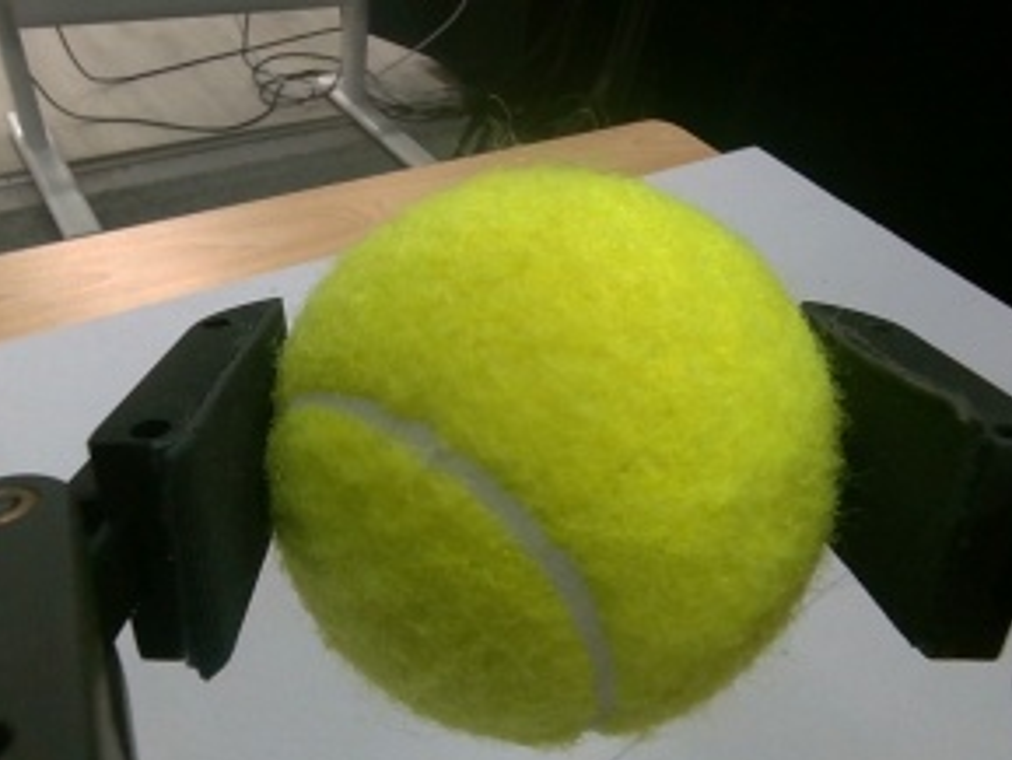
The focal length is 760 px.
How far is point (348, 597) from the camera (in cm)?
8.8
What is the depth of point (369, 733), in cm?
25.5
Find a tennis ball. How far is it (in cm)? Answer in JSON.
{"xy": [555, 446], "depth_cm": 7.5}
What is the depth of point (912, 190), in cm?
115.5
